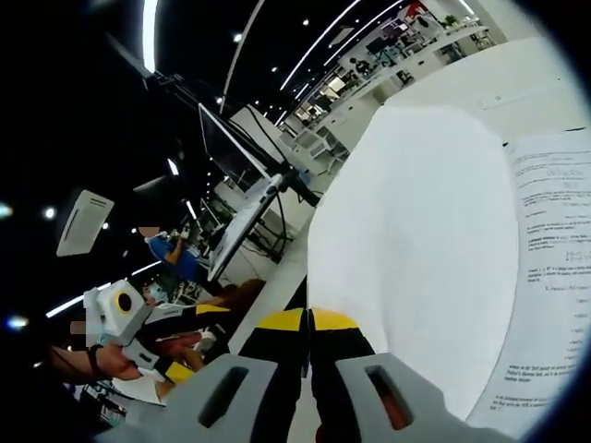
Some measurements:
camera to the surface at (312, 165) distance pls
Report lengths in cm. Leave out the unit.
339.7

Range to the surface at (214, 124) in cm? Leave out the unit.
34.0

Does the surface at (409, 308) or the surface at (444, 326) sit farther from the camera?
surface at (409, 308)

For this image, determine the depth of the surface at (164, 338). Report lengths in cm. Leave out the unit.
18.6

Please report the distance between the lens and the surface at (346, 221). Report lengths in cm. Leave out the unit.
33.2

